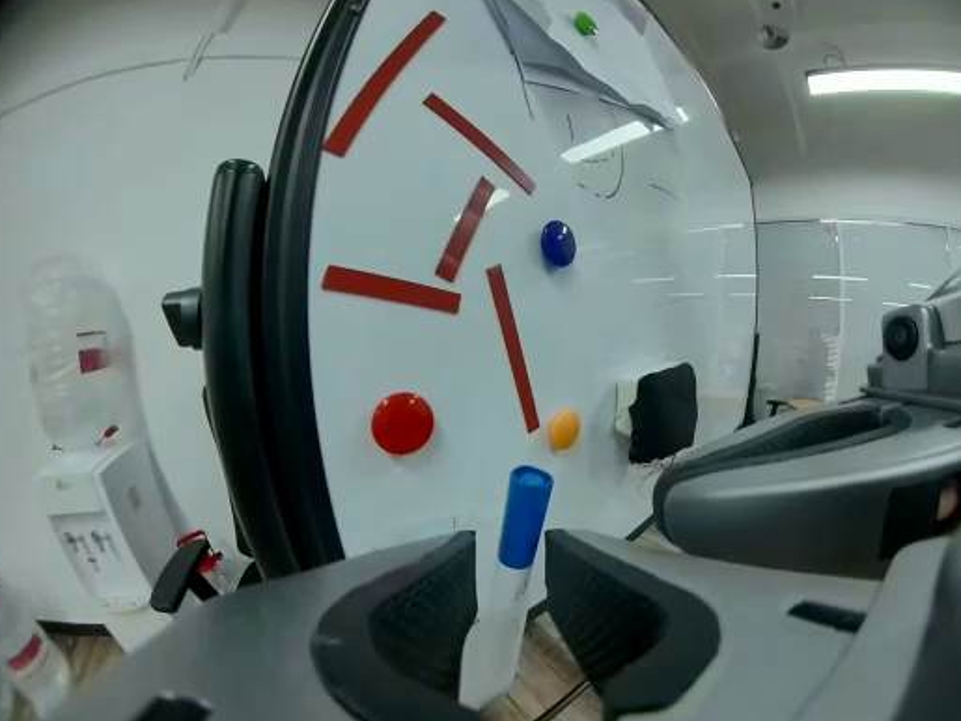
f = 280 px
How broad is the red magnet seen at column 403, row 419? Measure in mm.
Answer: approx. 28 millimeters
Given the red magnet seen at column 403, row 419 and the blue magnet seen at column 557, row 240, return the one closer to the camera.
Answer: the red magnet
